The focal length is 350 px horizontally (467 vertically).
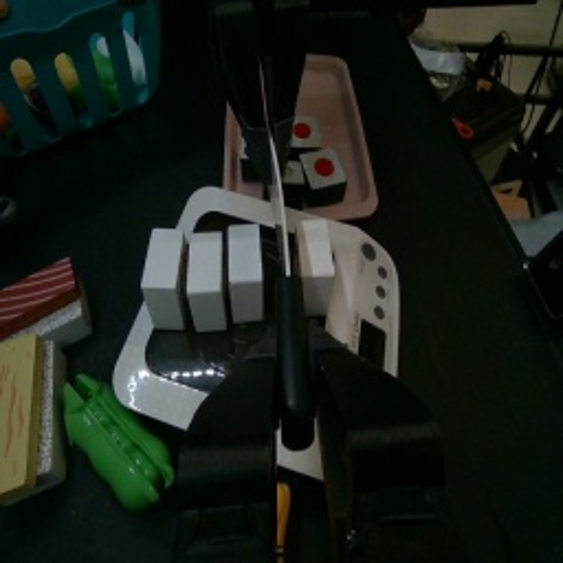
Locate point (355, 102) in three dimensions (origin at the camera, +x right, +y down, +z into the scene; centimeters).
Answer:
(7.1, -13.4, 33.7)

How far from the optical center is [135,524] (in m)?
0.194

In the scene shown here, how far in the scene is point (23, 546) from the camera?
0.188 m

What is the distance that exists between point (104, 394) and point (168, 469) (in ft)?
0.185

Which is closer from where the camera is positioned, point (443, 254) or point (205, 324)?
point (205, 324)

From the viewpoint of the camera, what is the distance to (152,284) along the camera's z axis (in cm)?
19.0

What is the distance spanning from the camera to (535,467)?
0.686 feet

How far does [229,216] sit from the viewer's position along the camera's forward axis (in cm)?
26.1

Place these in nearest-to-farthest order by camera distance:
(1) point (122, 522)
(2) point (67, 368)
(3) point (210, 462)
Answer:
1. (3) point (210, 462)
2. (1) point (122, 522)
3. (2) point (67, 368)

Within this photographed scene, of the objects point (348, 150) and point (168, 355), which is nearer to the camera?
point (168, 355)

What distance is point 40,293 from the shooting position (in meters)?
0.228

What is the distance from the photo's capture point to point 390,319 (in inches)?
8.81

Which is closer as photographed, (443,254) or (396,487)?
(396,487)

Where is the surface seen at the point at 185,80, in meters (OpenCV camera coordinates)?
(-0.108, -0.172, 0.385)

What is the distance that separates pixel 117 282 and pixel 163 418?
0.361ft

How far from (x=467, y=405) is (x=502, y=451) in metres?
0.027

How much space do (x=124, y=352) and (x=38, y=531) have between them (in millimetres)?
85

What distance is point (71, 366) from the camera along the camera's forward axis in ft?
0.766

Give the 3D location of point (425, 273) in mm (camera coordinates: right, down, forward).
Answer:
(113, -6, 271)

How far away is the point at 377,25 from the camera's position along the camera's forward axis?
443 mm

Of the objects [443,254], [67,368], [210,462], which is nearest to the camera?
[210,462]

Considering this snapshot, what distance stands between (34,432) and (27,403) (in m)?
0.013

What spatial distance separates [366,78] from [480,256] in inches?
7.98
